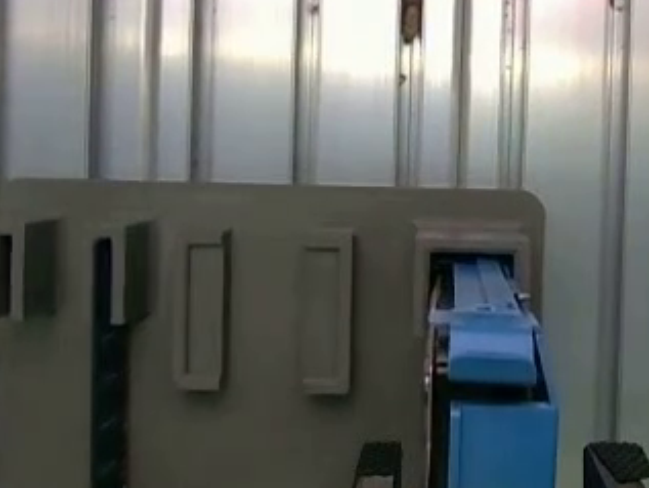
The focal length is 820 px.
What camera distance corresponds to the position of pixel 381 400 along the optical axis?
0.314 meters

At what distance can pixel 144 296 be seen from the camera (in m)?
0.318

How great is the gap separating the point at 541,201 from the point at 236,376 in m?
0.133

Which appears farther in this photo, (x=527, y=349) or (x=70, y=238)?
(x=70, y=238)

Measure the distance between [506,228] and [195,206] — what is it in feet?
0.384

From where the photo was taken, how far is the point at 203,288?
312 millimetres

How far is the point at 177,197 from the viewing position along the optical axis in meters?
0.317

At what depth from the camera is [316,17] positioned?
1.037 feet

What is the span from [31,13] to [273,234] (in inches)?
5.06

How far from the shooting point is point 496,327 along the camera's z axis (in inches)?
6.44

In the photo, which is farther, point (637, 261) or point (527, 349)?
point (637, 261)

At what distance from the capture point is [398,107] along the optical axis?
0.311m

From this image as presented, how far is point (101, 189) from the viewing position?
32.1 centimetres

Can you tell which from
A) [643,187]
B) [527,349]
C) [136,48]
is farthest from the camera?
[136,48]

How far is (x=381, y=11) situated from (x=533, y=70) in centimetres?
6.3

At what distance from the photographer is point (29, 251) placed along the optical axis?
30.9cm

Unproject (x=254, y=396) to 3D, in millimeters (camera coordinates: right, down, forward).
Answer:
(-25, 57, 321)

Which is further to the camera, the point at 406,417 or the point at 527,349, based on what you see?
the point at 406,417

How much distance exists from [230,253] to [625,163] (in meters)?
0.154

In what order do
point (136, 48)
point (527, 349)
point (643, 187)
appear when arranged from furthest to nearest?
point (136, 48), point (643, 187), point (527, 349)

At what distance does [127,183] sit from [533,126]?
0.511 ft

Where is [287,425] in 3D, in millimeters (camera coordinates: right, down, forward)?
(-13, 68, 320)

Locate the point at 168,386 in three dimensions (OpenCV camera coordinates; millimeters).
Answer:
(-58, 53, 326)
